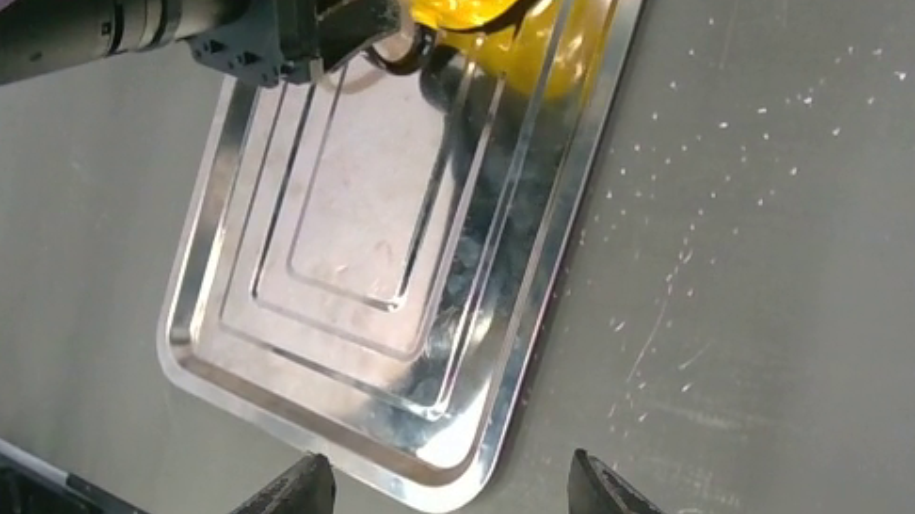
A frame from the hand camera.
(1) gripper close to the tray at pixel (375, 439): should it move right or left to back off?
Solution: Right
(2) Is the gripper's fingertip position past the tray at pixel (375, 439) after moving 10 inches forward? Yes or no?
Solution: Yes
